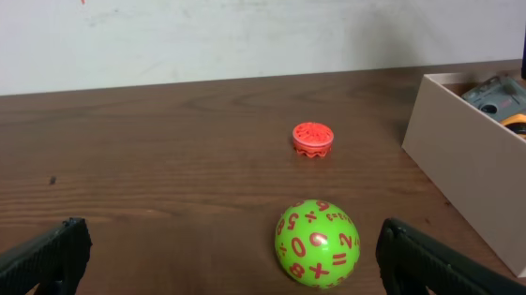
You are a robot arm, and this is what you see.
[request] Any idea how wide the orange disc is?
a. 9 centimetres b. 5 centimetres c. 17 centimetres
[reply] b
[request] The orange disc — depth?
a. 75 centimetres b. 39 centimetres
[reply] b
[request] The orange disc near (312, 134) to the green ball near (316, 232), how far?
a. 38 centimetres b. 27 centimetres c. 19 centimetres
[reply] c
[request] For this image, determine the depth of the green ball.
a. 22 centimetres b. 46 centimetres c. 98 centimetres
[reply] a
